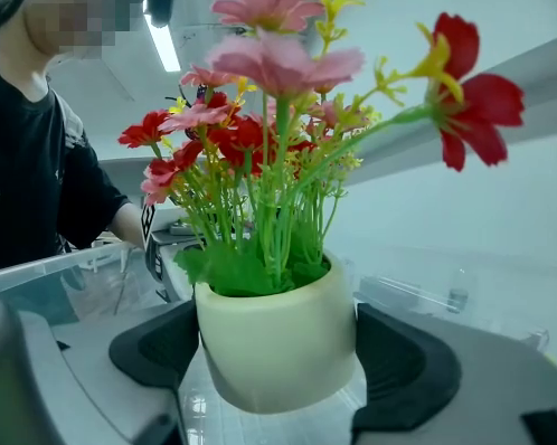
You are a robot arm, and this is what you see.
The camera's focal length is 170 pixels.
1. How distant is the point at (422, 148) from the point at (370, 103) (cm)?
31.6 cm
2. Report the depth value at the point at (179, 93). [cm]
227.4 cm
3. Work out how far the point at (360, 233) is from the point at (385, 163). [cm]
41.9 cm
